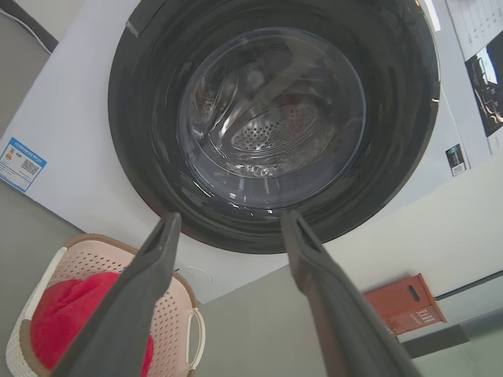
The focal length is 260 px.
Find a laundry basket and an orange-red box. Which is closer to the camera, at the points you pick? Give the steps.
Laundry basket: pixel (94, 254), depth ≈ 48.0 cm
Orange-red box: pixel (403, 302), depth ≈ 126.5 cm
Comparison: 48.0 < 126.5
Closer to the camera: laundry basket
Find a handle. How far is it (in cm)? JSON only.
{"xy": [198, 357], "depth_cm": 45.6}
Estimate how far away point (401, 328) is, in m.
1.31
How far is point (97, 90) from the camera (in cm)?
39.3
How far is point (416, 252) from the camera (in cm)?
122.9
